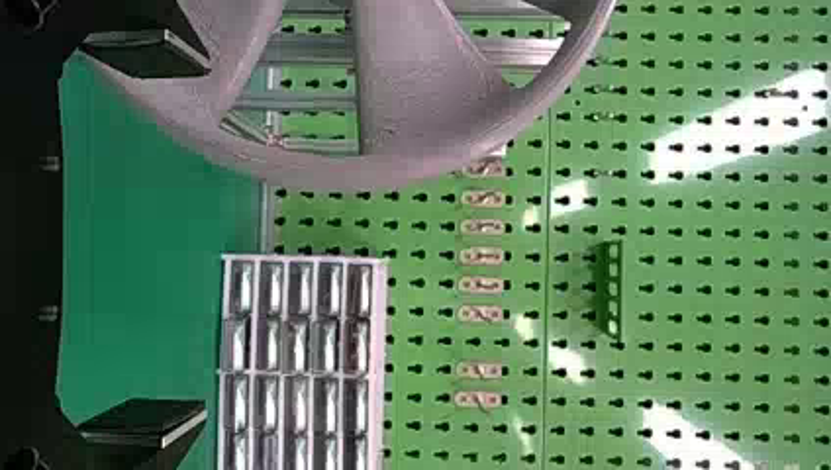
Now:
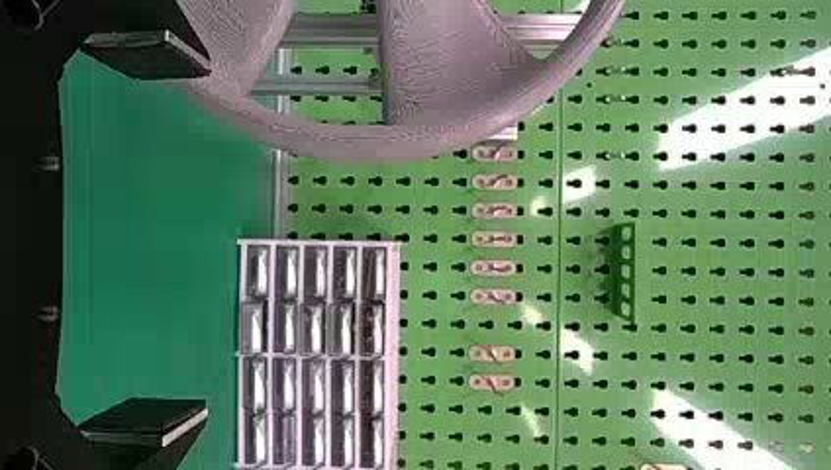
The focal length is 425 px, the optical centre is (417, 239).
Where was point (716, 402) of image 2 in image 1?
[703, 421]
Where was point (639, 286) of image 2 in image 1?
[626, 304]
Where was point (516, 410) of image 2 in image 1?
[502, 428]
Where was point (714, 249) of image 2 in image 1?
[700, 268]
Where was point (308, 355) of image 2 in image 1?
[291, 373]
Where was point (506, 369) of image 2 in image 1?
[493, 386]
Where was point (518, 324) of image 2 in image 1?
[505, 341]
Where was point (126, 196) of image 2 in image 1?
[103, 213]
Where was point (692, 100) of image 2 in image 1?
[679, 120]
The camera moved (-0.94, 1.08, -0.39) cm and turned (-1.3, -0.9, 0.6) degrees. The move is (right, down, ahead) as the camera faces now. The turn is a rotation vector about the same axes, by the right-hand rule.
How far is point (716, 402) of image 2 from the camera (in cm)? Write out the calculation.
Same point in image 1: (703, 421)
Lens distortion: small
With the camera's turn undone = (703, 421) rotated by (1.3, 0.9, -0.6) degrees = (712, 409)
Parallax in y = 409 - 402 = 7 px, too small to triangulate
Estimated depth ~ 72.1 cm
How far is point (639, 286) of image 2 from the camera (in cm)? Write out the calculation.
Same point in image 1: (626, 304)
Lens distortion: small
With the camera's turn undone = (626, 304) rotated by (1.3, 0.9, -0.6) degrees = (634, 292)
Parallax in y = 292 - 286 = 6 px, too small to triangulate
Estimated depth ~ 66.6 cm
